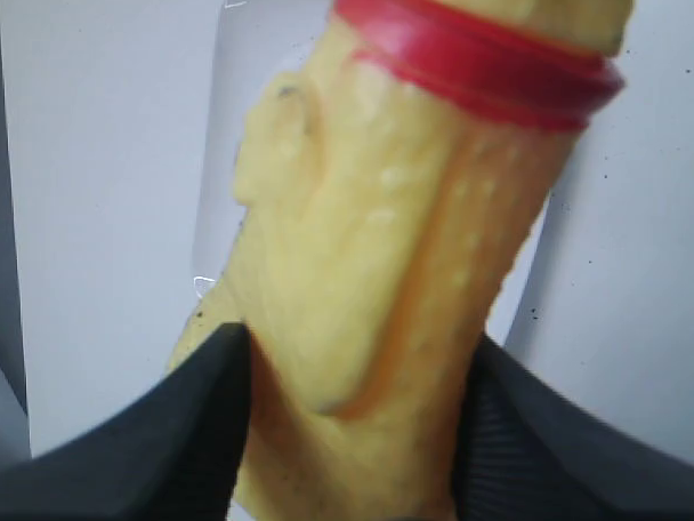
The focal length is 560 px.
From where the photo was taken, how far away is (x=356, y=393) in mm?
90

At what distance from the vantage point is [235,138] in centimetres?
38.7

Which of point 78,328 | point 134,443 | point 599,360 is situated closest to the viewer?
point 134,443

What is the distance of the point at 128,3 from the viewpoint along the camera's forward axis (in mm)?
418

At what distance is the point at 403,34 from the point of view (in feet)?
0.26

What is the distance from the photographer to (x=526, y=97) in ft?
0.26

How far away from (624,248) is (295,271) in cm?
22.3

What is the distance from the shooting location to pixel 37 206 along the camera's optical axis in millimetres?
520

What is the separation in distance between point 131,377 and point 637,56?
17.40 inches

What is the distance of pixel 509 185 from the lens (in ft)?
0.27

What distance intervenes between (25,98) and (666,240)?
1.685 feet

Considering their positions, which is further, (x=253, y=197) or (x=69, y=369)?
(x=69, y=369)

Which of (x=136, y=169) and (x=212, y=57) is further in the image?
(x=136, y=169)

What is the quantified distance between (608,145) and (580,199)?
0.03m

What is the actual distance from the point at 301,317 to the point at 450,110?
0.04m

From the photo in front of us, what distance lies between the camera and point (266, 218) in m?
0.10

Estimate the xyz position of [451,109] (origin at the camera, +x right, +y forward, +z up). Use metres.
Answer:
(0.014, 0.077, 0.021)

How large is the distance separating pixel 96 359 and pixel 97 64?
25.7 cm

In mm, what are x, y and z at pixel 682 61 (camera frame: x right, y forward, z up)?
(146, 245, 87)

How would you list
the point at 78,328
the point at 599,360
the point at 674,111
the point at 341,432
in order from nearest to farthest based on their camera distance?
the point at 341,432 → the point at 674,111 → the point at 599,360 → the point at 78,328

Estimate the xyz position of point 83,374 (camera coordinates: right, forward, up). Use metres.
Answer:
(-0.245, 0.530, -0.105)

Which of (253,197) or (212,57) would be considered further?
(212,57)

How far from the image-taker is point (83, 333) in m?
0.52
